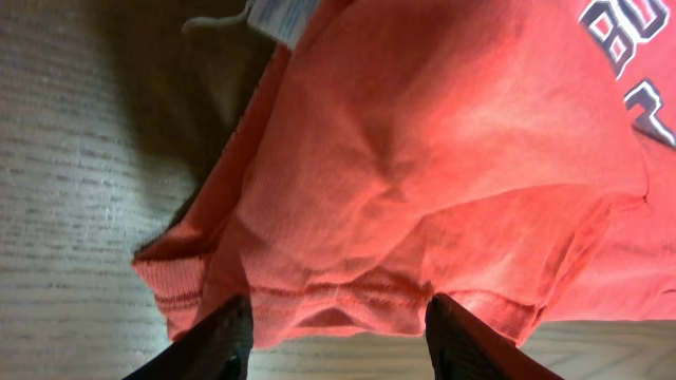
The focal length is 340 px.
> Is the separation between the white label and the tool tip below 0.2 m? Write 1 for yes and 0 for no.
1
